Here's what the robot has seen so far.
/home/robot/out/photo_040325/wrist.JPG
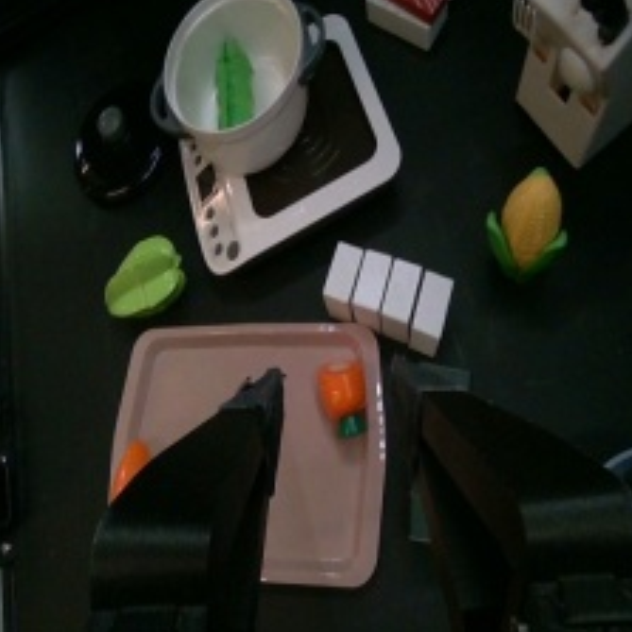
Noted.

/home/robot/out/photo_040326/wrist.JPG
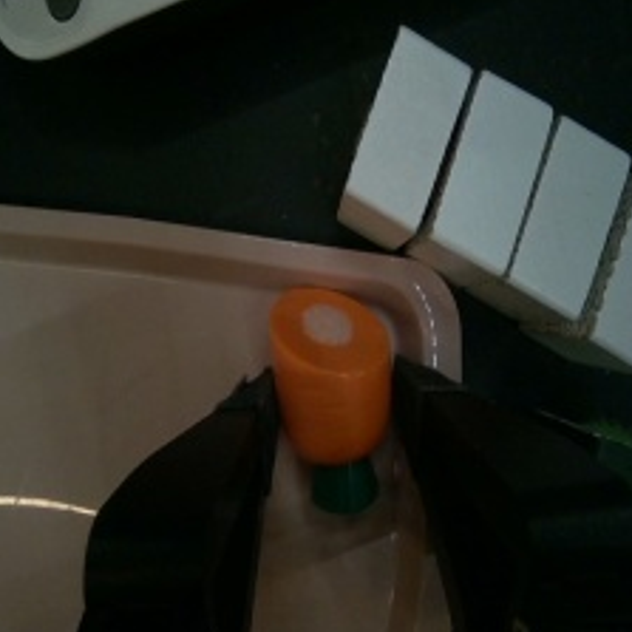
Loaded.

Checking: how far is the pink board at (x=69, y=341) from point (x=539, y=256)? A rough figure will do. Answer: ~143 mm.
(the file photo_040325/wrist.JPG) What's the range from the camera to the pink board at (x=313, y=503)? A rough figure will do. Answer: ~337 mm.
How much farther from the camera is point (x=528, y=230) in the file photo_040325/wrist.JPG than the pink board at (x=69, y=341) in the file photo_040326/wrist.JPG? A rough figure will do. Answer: 174 mm.
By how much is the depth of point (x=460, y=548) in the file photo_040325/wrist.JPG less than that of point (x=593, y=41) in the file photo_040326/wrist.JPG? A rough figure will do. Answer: 48 mm.
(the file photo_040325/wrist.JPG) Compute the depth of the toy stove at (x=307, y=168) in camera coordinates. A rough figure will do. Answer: ~396 mm.
